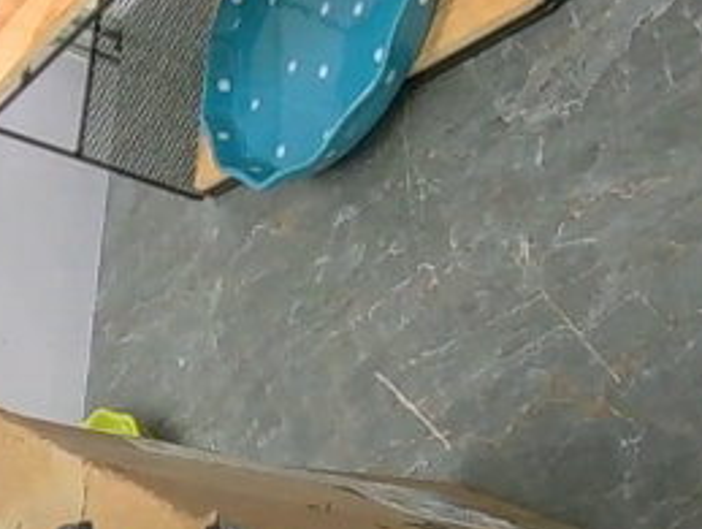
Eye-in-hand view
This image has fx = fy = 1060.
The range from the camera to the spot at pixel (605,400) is 16 inches.
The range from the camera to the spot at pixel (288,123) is 23 inches.
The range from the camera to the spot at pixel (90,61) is 37 inches.
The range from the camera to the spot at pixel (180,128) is 30 inches.
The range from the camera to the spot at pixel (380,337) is 21 inches.
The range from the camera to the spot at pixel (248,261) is 25 inches.
